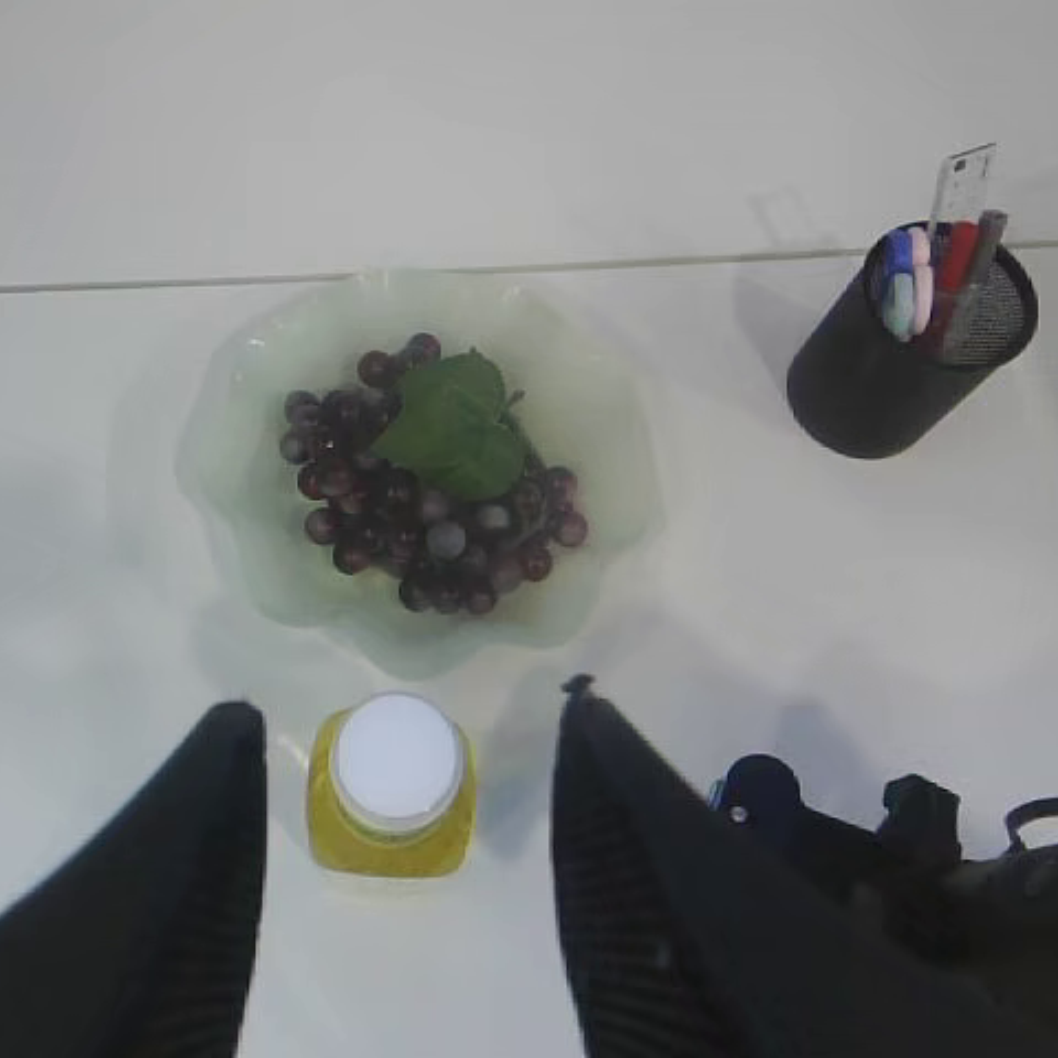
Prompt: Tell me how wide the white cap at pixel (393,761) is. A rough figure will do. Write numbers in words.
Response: four centimetres

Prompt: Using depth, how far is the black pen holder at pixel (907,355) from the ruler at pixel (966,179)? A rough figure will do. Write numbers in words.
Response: nine centimetres

